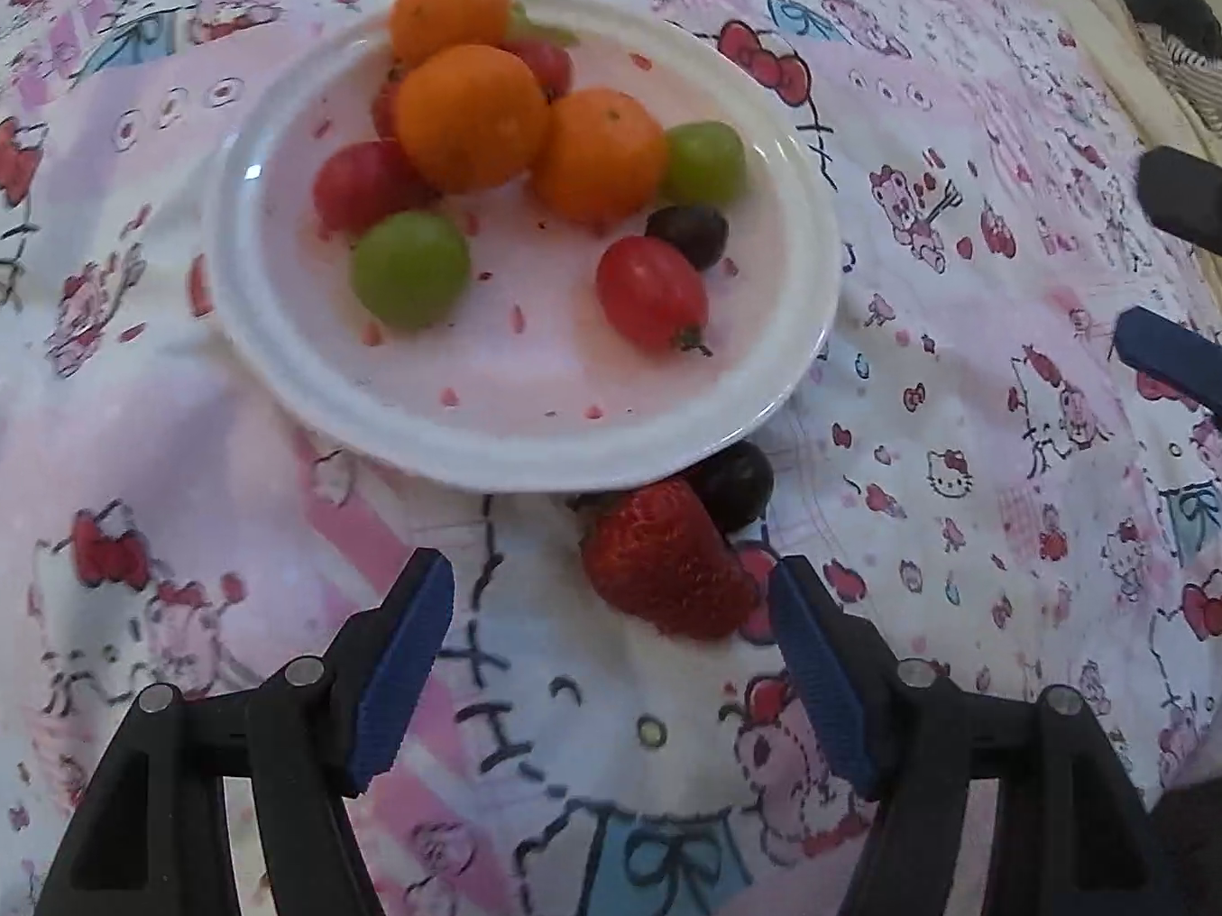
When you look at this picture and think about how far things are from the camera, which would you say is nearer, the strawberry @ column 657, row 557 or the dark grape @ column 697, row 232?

the strawberry

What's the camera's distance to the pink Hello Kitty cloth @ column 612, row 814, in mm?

104 millimeters

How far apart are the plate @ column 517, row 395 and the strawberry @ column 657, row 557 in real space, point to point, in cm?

5.8 centimeters

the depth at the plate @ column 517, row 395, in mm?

147 millimeters

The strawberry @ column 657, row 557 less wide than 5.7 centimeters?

yes

